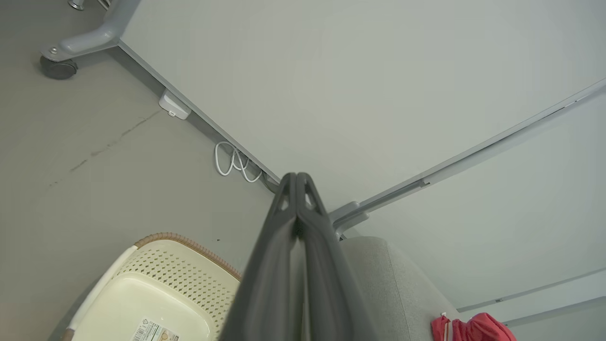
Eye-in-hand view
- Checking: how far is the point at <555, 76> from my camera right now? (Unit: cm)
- The point at <555, 76> sits about 59.5 centimeters away.
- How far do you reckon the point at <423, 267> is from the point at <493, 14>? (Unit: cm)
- I'd say 110.2 centimeters.
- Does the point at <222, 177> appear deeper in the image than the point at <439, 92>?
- Yes.
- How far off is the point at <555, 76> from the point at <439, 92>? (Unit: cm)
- Around 31.1 centimeters, point to point.
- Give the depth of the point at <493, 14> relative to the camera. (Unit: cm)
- The depth is 52.8 centimeters.
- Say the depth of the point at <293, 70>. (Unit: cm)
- Close to 64.1 centimeters.
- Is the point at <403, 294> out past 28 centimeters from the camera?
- Yes.
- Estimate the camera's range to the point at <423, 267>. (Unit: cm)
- Close to 116.0 centimeters.
